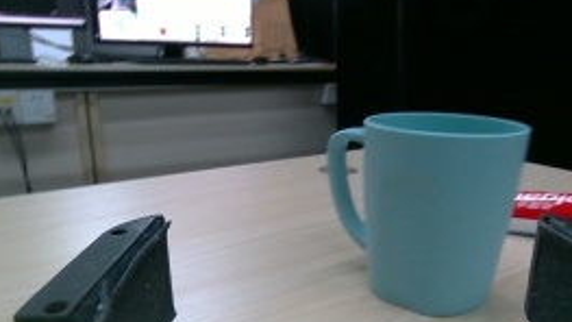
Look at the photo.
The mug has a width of 109 millimetres.
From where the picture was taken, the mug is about 234 millimetres away.
